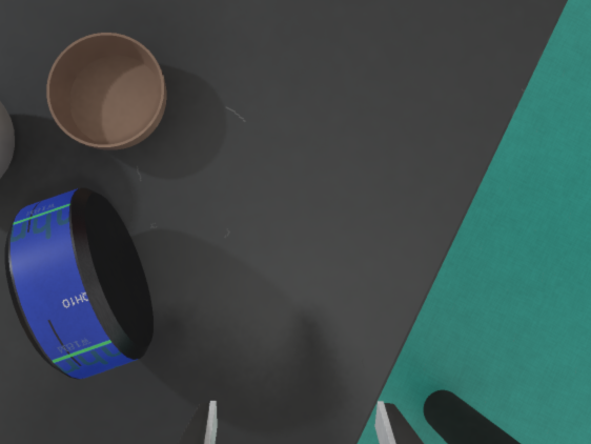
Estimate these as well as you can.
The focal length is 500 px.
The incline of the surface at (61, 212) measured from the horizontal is 44 deg.
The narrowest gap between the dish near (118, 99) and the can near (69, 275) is 2.6 centimeters.
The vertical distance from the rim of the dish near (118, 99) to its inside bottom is 1.9 centimeters.
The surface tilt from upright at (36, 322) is 73 deg.
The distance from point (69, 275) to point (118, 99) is 12.4 centimeters.
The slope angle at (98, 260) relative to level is 90 deg.
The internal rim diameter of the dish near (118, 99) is 5.9 centimeters.
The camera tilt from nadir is 5 deg.
